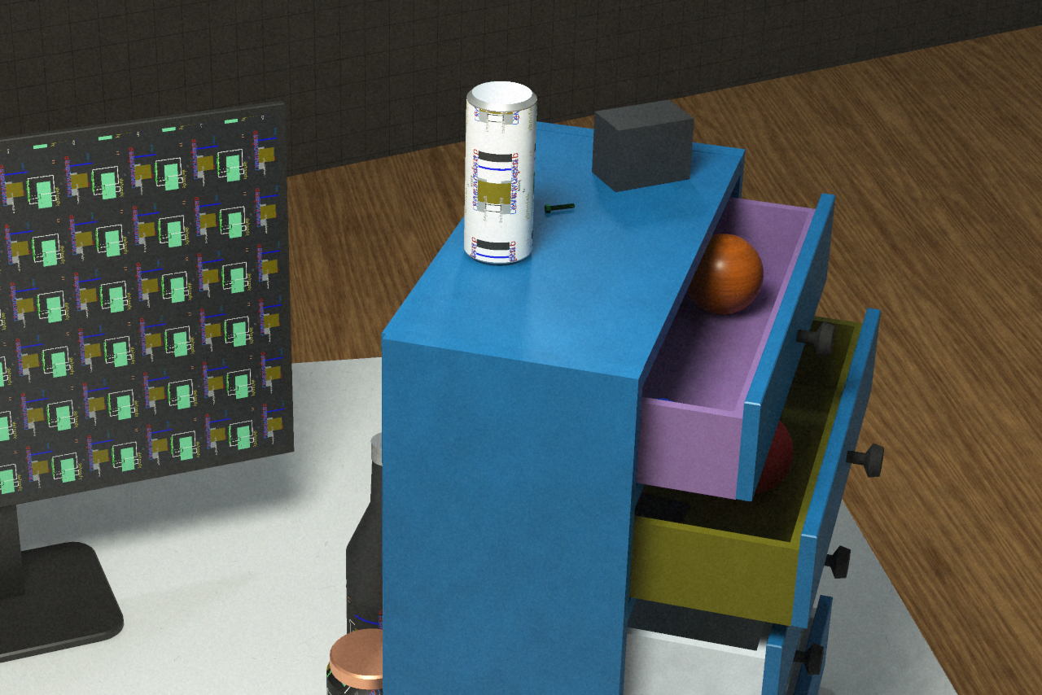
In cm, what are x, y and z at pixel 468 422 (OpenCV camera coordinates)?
(-3.8, 5.5, 158.0)

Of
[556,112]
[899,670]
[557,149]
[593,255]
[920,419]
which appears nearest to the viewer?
[593,255]

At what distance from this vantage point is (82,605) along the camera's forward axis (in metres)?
2.15

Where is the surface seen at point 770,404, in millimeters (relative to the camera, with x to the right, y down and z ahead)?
(183, 42, 1599)

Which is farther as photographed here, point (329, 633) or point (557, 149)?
point (329, 633)

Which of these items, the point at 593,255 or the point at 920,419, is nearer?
the point at 593,255

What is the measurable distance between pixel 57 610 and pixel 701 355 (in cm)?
75.3

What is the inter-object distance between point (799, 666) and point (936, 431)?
1814 millimetres

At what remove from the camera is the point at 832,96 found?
5037 millimetres

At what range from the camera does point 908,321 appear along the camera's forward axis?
4.07 metres

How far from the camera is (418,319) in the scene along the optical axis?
5.231ft

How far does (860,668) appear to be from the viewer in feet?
6.92

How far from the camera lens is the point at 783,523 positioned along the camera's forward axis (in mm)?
1736

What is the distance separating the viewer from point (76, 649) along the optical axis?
2.10m

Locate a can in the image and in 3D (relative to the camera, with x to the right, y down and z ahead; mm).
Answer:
[500,172], at (-16, -131, 1632)

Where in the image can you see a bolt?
(550, 208)

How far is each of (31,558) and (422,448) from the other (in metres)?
0.76

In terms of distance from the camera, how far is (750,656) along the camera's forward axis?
1643mm

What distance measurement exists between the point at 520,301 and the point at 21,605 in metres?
0.77
